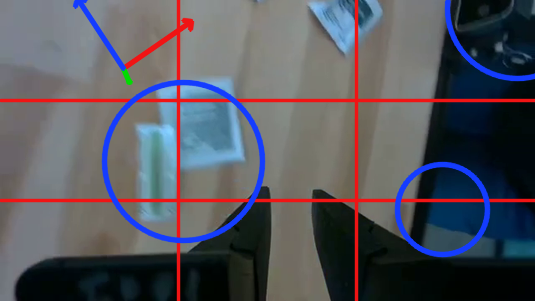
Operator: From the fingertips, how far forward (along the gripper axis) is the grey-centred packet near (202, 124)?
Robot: ~3.2 in
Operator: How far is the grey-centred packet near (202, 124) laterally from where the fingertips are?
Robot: left by 2.2 in
